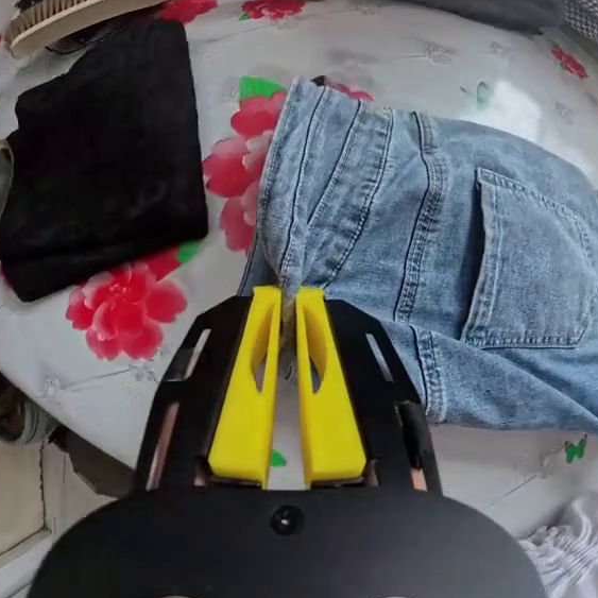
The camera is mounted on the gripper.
please estimate depth for pixel 290,423
In centimeters, please. Round it. Number only. 21
Is the folded black cloth located at 110,161 or the flowered worktop located at 416,56 the nearer one? folded black cloth
Compute the depth of pixel 139,140 in camera coordinates. In centimeters, please. Round it. Number only. 21
How far away does pixel 140,400 sit from the point where this was shot, in centimeters? Round it. Number only. 22
Between pixel 86,191 and pixel 492,497, how far is it, in centimeters? Round it. Number only. 47
